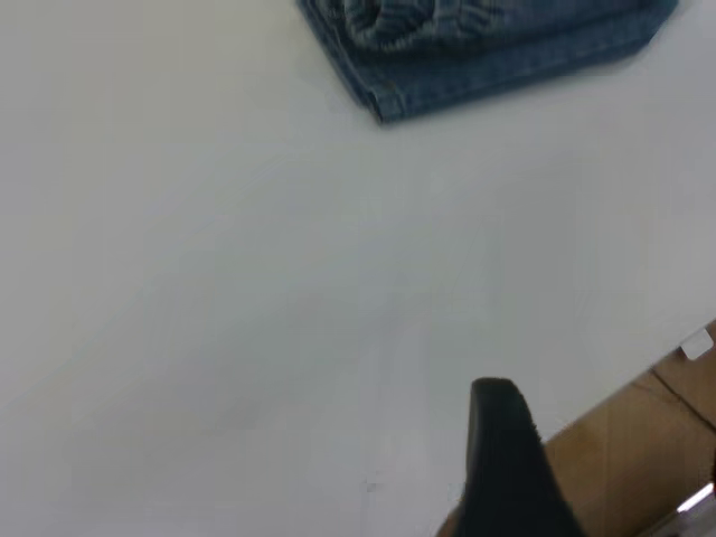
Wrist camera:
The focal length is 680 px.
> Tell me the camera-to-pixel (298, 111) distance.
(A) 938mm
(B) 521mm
(B) 521mm
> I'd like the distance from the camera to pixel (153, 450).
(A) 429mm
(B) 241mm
(A) 429mm
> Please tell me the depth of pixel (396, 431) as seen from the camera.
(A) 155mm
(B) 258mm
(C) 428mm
(C) 428mm
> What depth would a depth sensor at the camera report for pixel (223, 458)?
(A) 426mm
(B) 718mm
(A) 426mm
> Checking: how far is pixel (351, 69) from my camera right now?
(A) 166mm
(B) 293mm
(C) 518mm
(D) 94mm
(C) 518mm
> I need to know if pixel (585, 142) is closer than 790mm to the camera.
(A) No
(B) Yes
(B) Yes
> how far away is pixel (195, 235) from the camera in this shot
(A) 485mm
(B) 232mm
(A) 485mm
